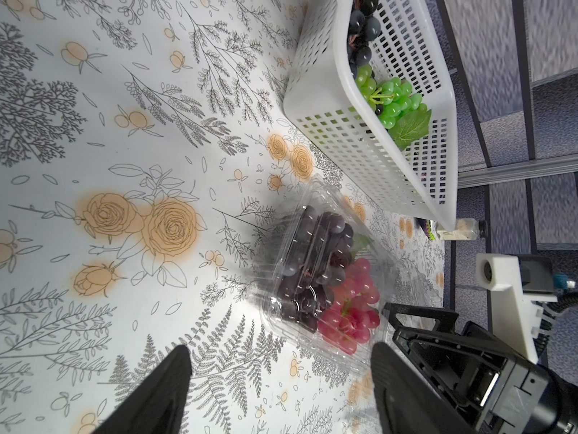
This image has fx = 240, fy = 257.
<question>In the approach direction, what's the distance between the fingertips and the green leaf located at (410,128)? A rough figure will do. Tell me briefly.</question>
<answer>Estimated 372 millimetres.</answer>
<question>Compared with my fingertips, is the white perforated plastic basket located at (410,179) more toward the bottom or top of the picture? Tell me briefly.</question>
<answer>The white perforated plastic basket located at (410,179) is nearer the top of the picture than the fingertips.</answer>
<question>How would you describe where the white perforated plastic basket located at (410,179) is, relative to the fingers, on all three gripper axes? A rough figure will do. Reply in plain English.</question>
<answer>141 millimetres to the right, 2 millimetres up and 186 millimetres forward in the gripper frame.</answer>
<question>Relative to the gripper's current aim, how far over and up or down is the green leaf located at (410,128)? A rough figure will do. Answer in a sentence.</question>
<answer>Move 226 millimetres to the right and 23 millimetres up.</answer>
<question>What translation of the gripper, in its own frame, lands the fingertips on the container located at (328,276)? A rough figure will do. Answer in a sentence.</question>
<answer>Using the gripper's own axes, the move from the fingertips to the container located at (328,276) is 46 millimetres to the right, 59 millimetres down and 113 millimetres forward.</answer>
